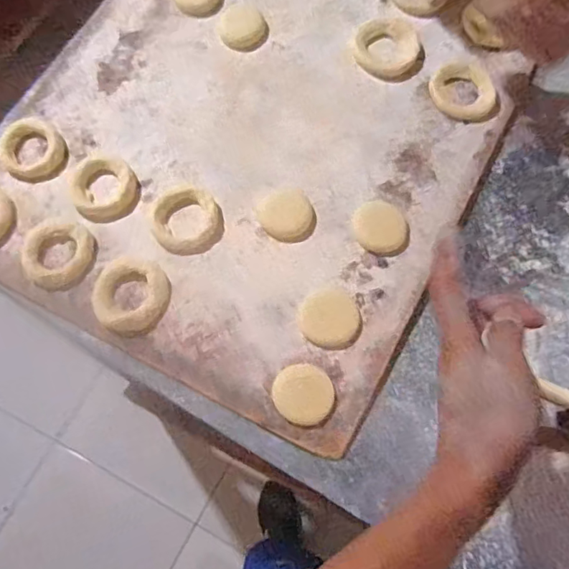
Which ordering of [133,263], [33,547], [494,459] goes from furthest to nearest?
[33,547], [133,263], [494,459]

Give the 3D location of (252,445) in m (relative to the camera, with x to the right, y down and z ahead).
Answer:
(-0.027, 0.135, 0.440)

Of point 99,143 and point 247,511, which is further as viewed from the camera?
point 247,511

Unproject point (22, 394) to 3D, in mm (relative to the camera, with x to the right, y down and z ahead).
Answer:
(-725, 309, 1459)

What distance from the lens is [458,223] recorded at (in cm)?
49.8

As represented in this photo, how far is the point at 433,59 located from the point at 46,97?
39.3 cm

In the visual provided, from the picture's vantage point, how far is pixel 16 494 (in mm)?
1323

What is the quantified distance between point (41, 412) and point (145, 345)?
1.16 metres

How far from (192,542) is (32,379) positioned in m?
0.63

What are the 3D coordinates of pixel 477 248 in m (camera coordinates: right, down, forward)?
(0.178, -0.032, 0.498)

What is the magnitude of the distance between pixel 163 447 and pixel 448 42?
1102 mm

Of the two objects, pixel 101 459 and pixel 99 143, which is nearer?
pixel 99 143

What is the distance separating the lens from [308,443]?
42.9cm

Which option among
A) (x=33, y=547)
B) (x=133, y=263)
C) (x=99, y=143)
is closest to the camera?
(x=133, y=263)

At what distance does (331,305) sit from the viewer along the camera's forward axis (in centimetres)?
46.8

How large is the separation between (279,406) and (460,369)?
0.570 feet

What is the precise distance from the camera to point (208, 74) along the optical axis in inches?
21.33

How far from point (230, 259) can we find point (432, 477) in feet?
0.86

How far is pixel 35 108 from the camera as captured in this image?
1.760ft

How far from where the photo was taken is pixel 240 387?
445 mm

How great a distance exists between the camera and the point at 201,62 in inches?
21.56

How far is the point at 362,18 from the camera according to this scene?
570 millimetres
